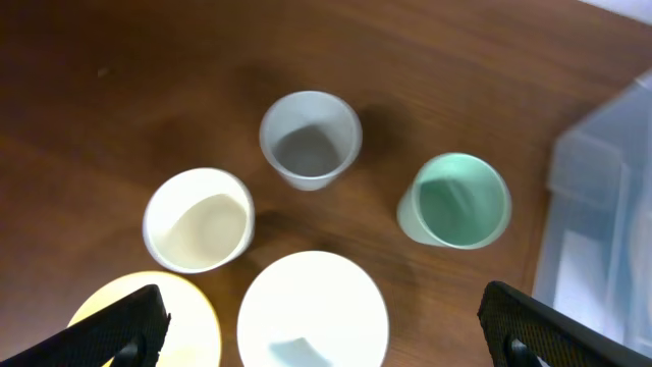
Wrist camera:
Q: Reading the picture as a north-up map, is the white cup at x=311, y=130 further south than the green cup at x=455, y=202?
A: no
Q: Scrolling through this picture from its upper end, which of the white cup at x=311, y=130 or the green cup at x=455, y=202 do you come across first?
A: the white cup
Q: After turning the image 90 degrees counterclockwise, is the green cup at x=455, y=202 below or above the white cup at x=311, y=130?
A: above
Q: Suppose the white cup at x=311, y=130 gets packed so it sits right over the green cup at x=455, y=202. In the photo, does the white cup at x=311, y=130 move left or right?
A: right
